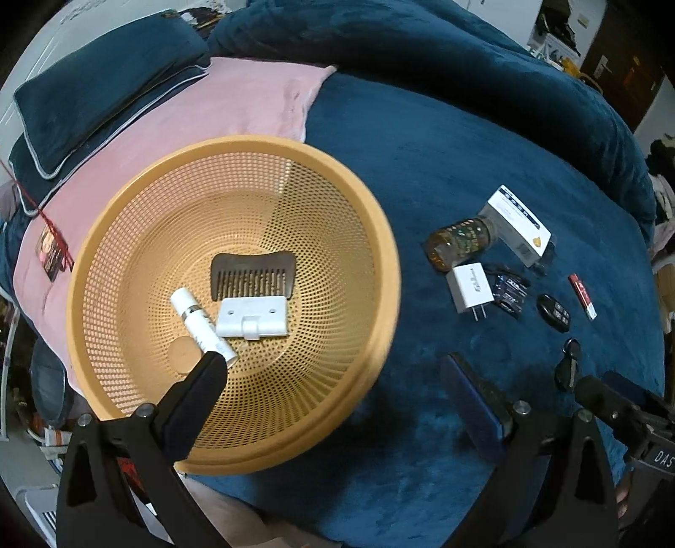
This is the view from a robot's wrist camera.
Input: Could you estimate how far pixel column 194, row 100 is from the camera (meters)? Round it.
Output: 0.45m.
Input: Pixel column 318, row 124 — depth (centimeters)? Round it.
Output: 40cm.
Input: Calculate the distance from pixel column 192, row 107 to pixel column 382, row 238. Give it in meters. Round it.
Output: 0.58m.
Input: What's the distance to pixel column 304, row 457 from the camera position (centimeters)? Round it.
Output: 19cm.
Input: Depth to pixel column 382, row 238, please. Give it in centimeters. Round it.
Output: 17cm.
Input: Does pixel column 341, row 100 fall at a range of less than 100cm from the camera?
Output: Yes.
